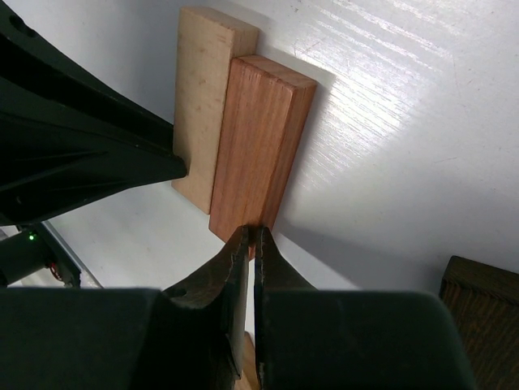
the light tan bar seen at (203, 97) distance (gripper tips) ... 0.06 metres
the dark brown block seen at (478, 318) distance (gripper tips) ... 0.09 metres
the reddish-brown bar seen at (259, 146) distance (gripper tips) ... 0.05 metres
